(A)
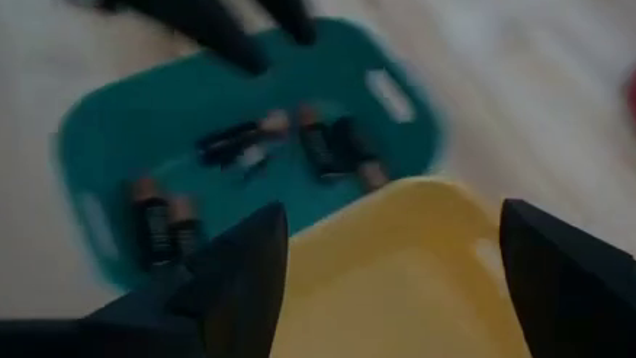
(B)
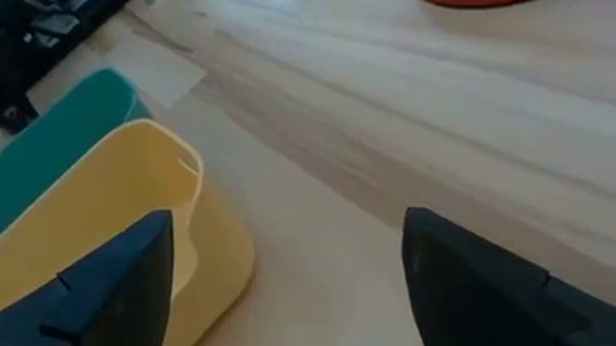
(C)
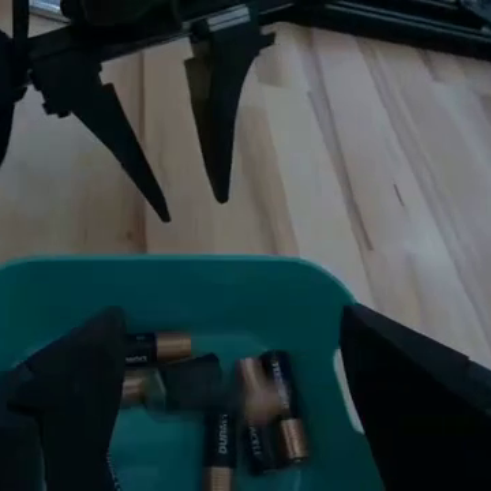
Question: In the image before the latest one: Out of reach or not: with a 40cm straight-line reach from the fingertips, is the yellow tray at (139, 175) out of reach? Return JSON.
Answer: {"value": false}

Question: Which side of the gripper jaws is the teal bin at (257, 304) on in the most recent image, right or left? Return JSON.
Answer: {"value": "right"}

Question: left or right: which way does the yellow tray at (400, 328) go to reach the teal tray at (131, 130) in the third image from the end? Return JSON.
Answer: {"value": "left"}

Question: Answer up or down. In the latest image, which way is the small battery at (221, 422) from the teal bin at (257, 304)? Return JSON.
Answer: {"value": "down"}

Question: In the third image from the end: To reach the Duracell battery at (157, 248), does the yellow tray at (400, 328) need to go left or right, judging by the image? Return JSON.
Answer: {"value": "left"}

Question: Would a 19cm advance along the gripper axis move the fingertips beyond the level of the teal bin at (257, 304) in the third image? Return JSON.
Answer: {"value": true}

